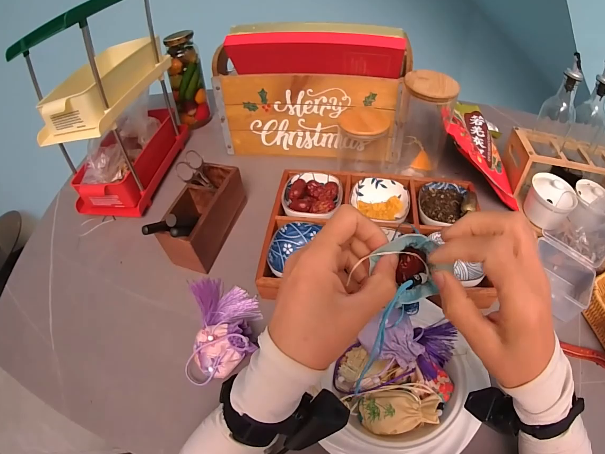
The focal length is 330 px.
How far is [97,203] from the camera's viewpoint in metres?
0.601

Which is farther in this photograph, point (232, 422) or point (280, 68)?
point (280, 68)

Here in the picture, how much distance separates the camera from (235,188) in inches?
20.46

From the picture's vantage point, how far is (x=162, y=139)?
66.3 centimetres

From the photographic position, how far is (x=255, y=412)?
197 mm

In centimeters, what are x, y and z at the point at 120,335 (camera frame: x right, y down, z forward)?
(-29.1, 16.4, 43.1)

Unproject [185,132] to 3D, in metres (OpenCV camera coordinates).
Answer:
(-0.286, -0.220, 0.722)

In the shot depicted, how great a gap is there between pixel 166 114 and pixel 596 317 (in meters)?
0.901

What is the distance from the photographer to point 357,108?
0.517m

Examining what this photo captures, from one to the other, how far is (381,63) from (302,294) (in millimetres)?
408

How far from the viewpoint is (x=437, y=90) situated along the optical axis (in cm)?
40.3

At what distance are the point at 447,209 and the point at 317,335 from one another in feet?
1.193

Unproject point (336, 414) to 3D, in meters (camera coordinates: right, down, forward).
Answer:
(0.021, 0.149, 0.229)

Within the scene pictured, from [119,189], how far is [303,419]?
0.522 metres

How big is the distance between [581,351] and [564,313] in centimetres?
7.5

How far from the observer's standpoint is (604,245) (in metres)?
0.359

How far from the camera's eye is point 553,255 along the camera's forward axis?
414 mm

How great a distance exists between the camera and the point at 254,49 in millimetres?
453

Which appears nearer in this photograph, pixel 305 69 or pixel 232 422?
pixel 232 422

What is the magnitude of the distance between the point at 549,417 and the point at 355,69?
0.526m
